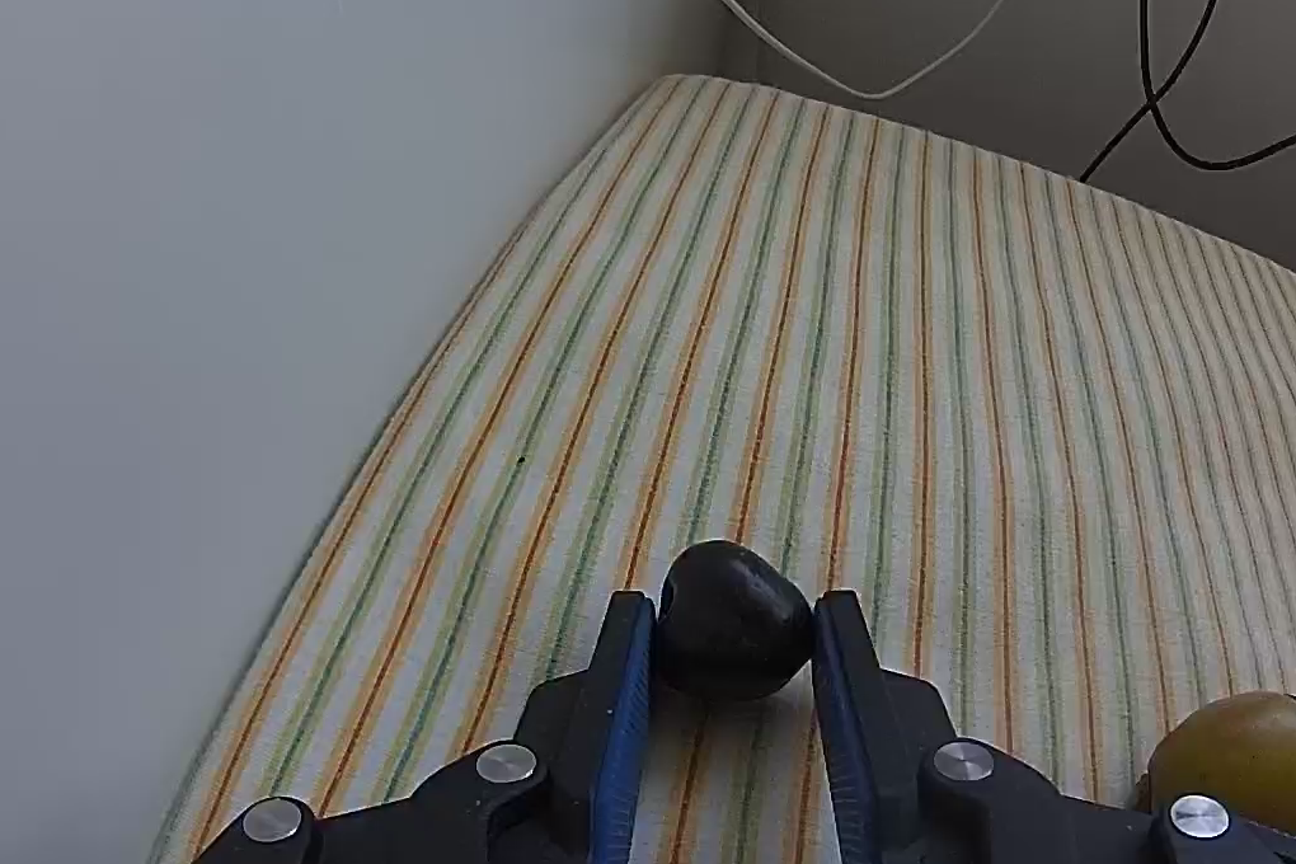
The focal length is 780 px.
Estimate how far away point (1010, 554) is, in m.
0.150
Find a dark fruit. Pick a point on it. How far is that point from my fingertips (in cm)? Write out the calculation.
Where the fingertips would meet: pixel (733, 615), depth ≈ 13.1 cm
Dark fruit: pixel (732, 616), depth ≈ 11.1 cm
Forward = object depth − fingertip depth = 11.1 − 13.1 = -2.0 cm
Right of the fingertips ≈ 0.0 cm
Down from the fingertips ≈ -0.5 cm
Total distance = √(forward² + right² + down²) = √((-2.0)² + 0.0² + (-0.5)²) = 2.1 cm
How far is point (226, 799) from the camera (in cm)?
9.3
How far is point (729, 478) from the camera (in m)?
0.153
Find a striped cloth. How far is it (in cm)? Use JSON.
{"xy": [1106, 468], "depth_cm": 17.0}
